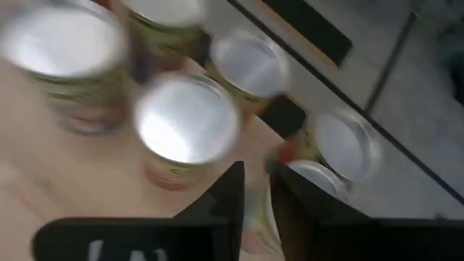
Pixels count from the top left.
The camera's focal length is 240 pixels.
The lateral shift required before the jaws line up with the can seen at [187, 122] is 4.4 cm left.
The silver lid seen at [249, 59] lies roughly 11.8 cm from the fingertips.
